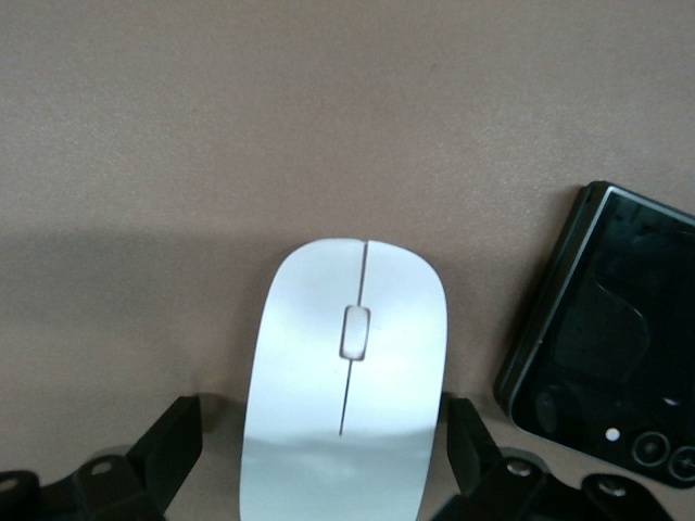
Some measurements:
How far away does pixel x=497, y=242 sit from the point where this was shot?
0.141 m.
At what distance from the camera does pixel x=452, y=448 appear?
Around 0.144 m.
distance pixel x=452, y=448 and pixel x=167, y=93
Just about 0.152 m.
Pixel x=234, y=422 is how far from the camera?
It's 0.146 m away.
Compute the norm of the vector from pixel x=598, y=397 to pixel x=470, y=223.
0.068 m or so.
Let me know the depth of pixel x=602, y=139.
It's 0.138 m away.
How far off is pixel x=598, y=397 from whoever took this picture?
Roughly 0.131 m.
